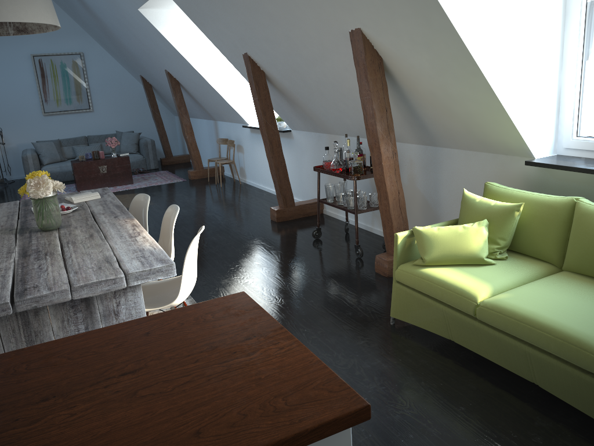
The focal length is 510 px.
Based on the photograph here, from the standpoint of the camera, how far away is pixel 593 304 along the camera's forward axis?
240 centimetres

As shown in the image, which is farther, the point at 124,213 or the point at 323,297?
the point at 323,297

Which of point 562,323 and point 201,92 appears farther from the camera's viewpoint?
point 201,92

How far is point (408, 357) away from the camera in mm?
2926

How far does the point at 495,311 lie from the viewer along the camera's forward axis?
2.53 metres

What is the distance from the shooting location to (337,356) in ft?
9.82

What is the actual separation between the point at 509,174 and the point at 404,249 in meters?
1.04

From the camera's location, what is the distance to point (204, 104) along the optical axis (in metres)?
8.70

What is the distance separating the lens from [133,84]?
11177mm

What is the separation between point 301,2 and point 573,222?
238cm

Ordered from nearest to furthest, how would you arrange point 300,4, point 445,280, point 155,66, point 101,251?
point 101,251 < point 445,280 < point 300,4 < point 155,66

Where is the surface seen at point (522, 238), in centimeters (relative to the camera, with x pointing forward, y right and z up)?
(306, 134, -9)

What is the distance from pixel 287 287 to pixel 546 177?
200 centimetres

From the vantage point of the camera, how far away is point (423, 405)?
2501mm

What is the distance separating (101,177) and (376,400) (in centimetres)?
742

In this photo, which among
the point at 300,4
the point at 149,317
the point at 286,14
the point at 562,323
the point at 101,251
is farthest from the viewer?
the point at 286,14

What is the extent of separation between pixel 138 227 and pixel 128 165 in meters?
6.28

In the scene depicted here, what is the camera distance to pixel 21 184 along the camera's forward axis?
32.2 feet

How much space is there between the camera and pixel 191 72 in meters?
7.52

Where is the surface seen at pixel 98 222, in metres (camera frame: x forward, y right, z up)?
(3.26, -1.26, 0.00)

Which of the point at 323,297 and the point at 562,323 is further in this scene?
the point at 323,297

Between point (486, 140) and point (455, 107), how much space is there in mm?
338

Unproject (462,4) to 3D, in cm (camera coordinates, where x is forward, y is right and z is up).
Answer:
(285, 92, 121)
